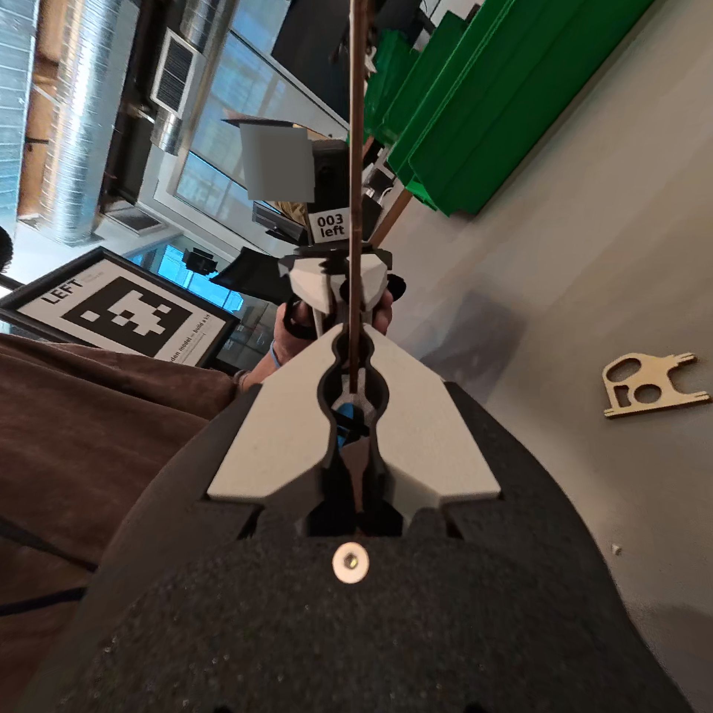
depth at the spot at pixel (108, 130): 2.76 meters
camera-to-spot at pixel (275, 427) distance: 0.08 meters
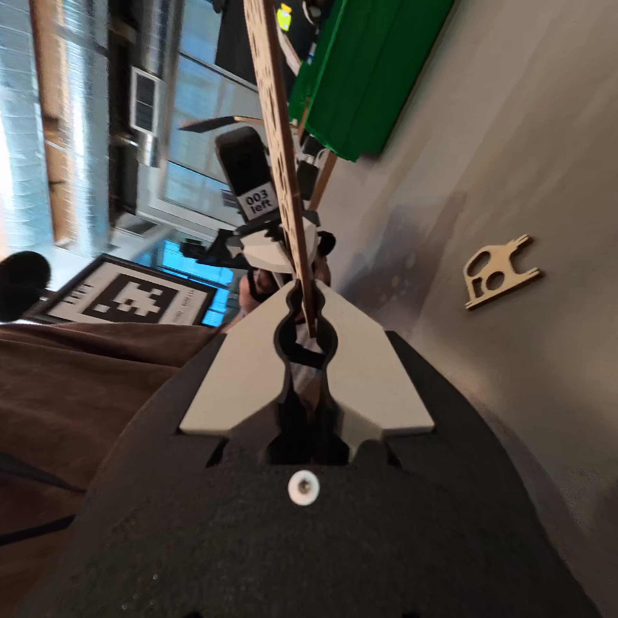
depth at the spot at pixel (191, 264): 4.99 meters
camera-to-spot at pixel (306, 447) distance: 0.23 meters
